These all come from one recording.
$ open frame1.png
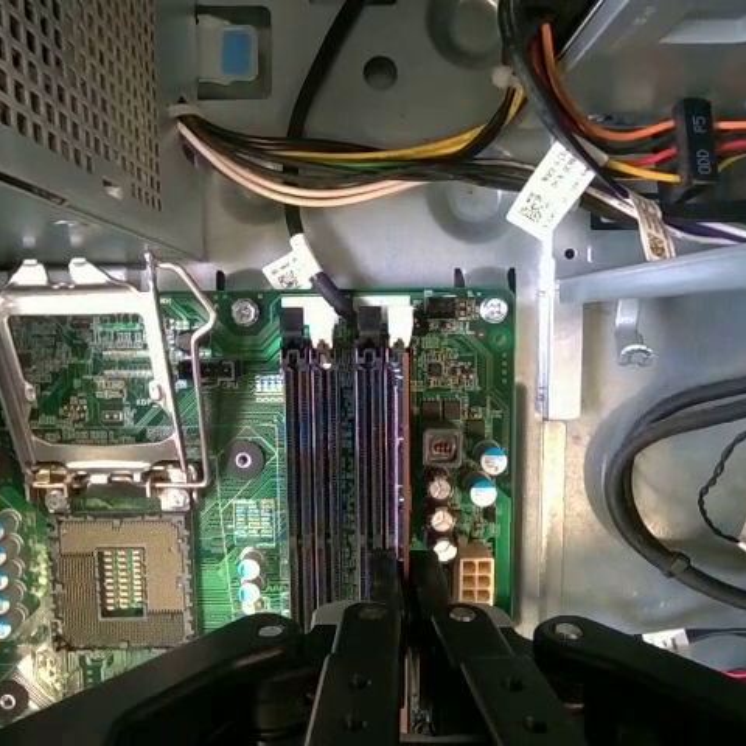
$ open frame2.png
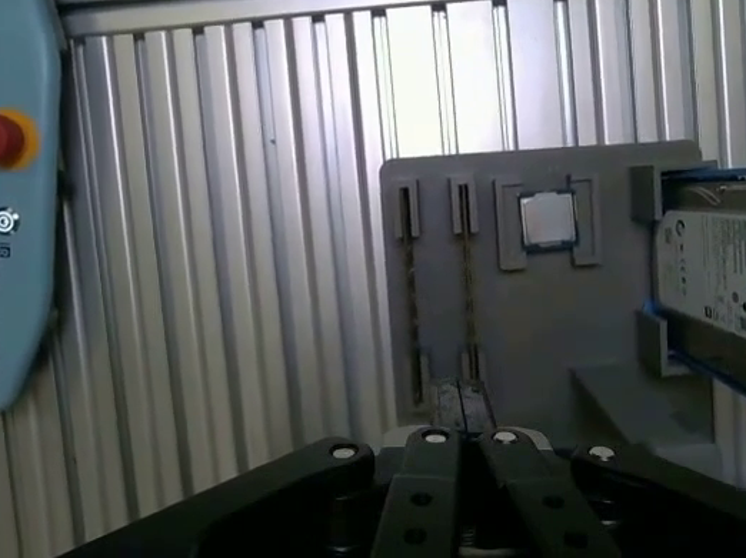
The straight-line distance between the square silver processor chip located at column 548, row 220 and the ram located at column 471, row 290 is 66 millimetres.
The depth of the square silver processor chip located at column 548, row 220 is 350 millimetres.
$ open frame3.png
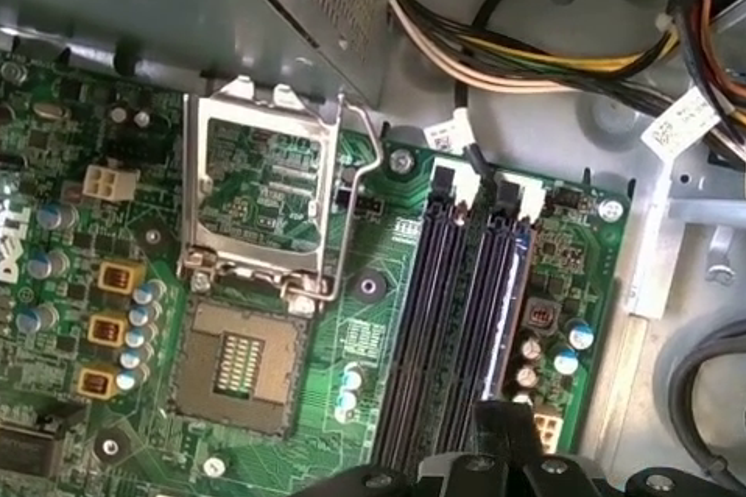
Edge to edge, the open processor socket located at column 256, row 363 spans 41 millimetres.
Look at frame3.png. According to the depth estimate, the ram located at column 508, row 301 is 188 millimetres from the camera.
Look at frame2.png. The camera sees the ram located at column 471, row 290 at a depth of 362 millimetres.
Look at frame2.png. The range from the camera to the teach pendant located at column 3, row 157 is 323 millimetres.
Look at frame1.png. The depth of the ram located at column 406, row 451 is 163 millimetres.
